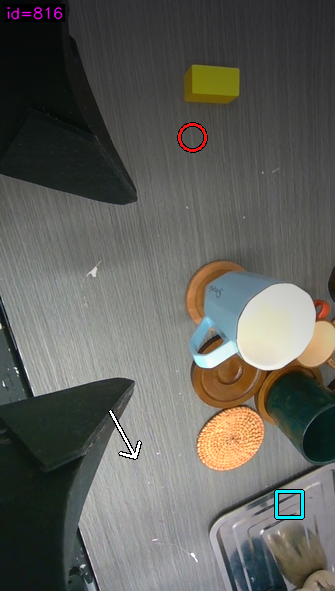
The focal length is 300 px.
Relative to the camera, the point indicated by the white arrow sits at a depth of forty-one centimetres.
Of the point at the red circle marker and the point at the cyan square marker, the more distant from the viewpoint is the point at the cyan square marker.
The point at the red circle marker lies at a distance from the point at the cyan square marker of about sixty centimetres.
